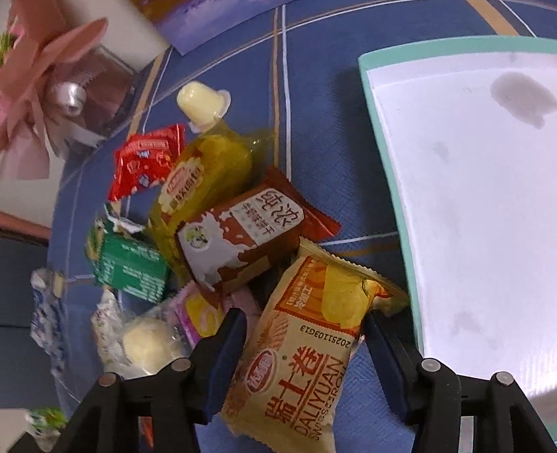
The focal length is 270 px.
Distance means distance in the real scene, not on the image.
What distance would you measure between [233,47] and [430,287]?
0.987 ft

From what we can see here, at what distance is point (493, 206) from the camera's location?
0.104 meters

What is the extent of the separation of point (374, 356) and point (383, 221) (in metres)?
0.073

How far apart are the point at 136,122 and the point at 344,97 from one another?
0.293 m

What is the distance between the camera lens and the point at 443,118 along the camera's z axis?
0.412 ft

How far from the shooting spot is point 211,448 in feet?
0.496

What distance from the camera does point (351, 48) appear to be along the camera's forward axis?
17.3 cm

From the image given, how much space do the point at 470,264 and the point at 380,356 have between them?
68mm

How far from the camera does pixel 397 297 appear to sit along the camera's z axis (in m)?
0.111

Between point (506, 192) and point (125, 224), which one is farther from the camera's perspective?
point (125, 224)

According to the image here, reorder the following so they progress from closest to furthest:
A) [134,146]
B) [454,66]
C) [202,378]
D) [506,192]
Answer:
[202,378], [506,192], [454,66], [134,146]

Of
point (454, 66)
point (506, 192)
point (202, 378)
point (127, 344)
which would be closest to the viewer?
point (202, 378)

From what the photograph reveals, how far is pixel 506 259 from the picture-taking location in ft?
0.312

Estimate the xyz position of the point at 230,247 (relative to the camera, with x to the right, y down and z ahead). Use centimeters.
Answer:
(-2.4, 1.0, 12.8)

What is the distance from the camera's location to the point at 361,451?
0.106 meters

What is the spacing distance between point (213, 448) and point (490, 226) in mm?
244

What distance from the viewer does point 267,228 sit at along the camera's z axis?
0.443ft

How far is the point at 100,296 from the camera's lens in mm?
263

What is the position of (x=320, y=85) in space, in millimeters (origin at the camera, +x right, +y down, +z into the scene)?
(29, -107, 177)

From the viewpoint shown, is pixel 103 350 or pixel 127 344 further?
pixel 103 350

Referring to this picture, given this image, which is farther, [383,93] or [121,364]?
[121,364]

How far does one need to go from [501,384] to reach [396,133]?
138mm

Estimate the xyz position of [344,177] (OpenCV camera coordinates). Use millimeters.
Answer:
(39, -30, 152)
